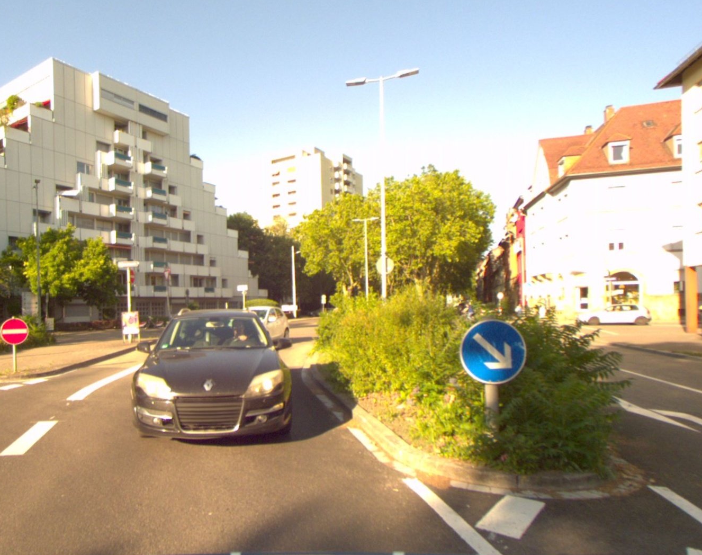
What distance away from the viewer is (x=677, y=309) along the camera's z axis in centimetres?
4307

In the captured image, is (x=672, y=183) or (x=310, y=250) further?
(x=310, y=250)

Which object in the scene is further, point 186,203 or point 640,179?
point 186,203

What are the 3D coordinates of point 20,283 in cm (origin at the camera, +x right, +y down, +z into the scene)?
(-2487, 25, 3164)

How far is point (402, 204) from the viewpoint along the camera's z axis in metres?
45.2

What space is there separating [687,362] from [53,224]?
44593 millimetres

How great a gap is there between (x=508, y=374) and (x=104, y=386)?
24.8 ft

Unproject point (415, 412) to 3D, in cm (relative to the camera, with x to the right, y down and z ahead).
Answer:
(72, 170, 632)

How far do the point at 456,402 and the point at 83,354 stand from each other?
45.5 ft

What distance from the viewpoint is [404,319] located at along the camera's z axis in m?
7.59

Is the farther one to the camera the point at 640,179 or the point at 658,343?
the point at 640,179

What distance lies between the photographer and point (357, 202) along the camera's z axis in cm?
5260

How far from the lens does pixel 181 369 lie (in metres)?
5.17

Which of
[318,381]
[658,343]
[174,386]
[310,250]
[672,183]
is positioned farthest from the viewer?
[310,250]

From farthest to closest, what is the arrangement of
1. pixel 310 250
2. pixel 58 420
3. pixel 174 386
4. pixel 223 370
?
pixel 310 250 > pixel 58 420 > pixel 223 370 > pixel 174 386

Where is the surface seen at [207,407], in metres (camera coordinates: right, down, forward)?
(-1.41, 1.26, 4.42)

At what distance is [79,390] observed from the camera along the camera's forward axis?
27.4 ft

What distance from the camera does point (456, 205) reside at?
154 ft

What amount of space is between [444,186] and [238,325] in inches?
1677

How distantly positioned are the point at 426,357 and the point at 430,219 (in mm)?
40330

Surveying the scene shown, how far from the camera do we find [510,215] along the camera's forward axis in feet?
253

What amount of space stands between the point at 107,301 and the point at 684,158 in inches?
1542

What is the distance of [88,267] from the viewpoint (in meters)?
33.9
